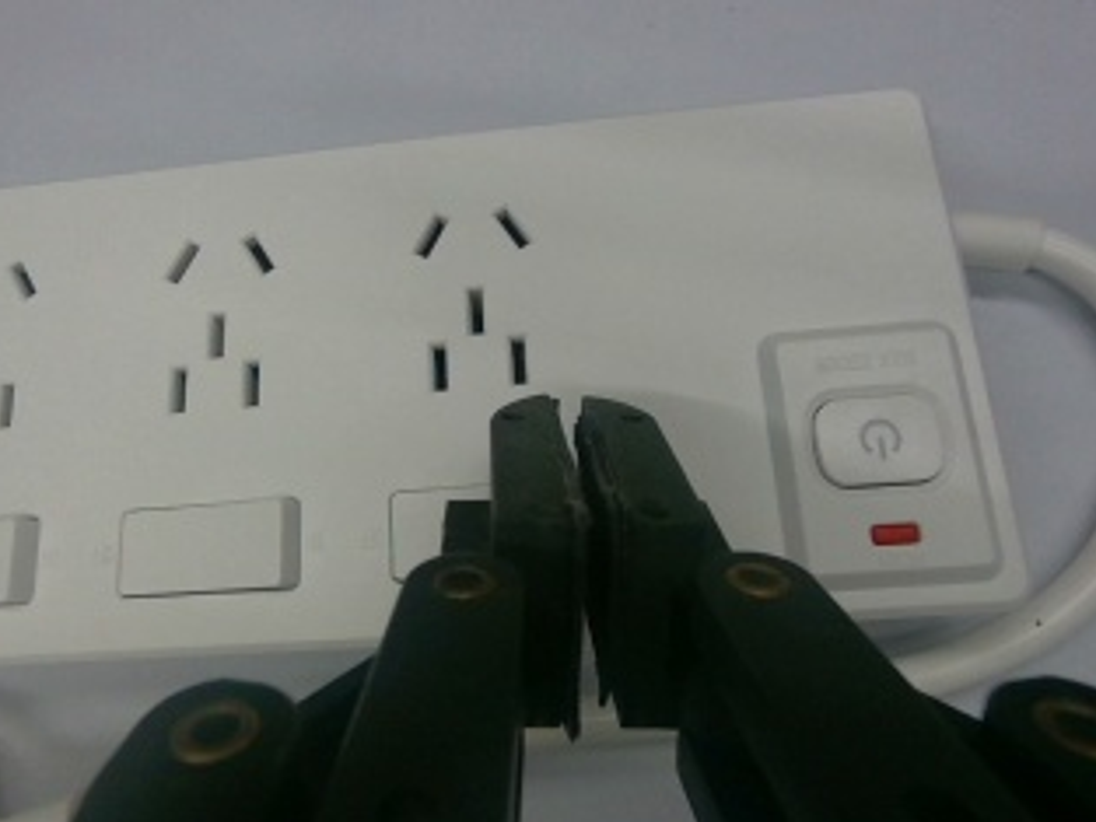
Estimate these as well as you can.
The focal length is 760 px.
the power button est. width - 1.7 cm.
